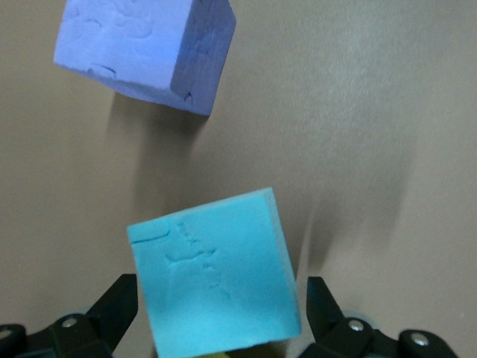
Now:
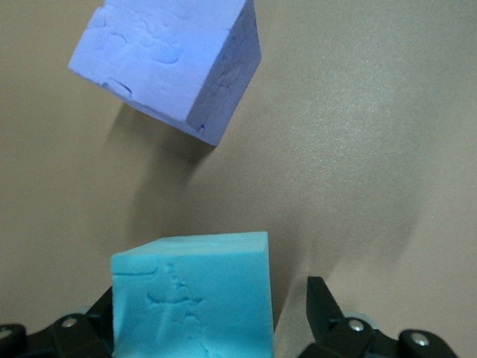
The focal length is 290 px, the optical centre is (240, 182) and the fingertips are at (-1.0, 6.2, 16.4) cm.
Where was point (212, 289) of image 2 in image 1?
[223, 239]
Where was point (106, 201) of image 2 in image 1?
[116, 190]
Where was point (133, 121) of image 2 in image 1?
[127, 109]
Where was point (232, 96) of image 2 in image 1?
[214, 62]
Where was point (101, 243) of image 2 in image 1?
[114, 236]
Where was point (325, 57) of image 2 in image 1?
[298, 5]
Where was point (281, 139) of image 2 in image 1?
[270, 96]
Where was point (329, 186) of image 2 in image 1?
[324, 132]
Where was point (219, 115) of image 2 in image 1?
[204, 82]
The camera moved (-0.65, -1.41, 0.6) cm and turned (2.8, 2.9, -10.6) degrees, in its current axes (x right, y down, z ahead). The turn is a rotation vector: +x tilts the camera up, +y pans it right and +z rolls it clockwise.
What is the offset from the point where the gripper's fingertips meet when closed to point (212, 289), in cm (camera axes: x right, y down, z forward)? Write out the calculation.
Match in image 1: (223, 239)
Lens distortion: small
Without the rotation = (223, 239) rotated by (-2.8, -2.9, 10.6) degrees = (196, 249)
Disparity in y = 249 - 289 = -40 px
Pixels from centre = 249 - 182 = 67 px
Depth = (focal length * move down - pixels from centre * move ahead) / disparity = (290 * (-1.41) - 67 * 0.6) / (-40) = (-408.9 - 40.2) / (-40) = -449.1 / (-40) = 11.2 cm
Right of the camera = (x - centre x) * depth / focal length = (212 - 240) * 11.2 / 290 = -1.1 cm
Down from the camera = (y - centre y) * depth / focal length = (289 - 182) * 11.2 / 290 = 4.1 cm
From the fingertips = (right, down, depth) - fingertips = (-1.1, 4.1, 11.2) - (-1.0, 6.2, 16.4) = (-0.1, -2.1, -5.2) cm
Between the fingers? no
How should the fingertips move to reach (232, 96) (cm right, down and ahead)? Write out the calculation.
Match in image 1: (214, 62)
Lens distortion: small
Without the rotation = (214, 62) rotated by (-2.8, -2.9, 10.6) degrees = (221, 74)
Disparity in y = 74 - 96 = -22 px
Pixels from centre = 74 - 182 = -108 px
Depth = (focal length * move down - pixels from centre * move ahead) / disparity = (290 * (-1.41) - (-108) * 0.6) / (-22) = (-408.9 - (-64.8)) / (-22) = -344.1 / (-22) = 15.6 cm
Right of the camera = (x - centre x) * depth / focal length = (232 - 240) * 15.6 / 290 = -0.4 cm
Down from the camera = (y - centre y) * depth / focal length = (96 - 182) * 15.6 / 290 = -4.6 cm
From the fingertips = (right, down, depth) - fingertips = (-0.4, -4.6, 15.6) - (-1.0, 6.2, 16.4) = (0.6, -10.8, -0.8) cm
Between the fingers? no
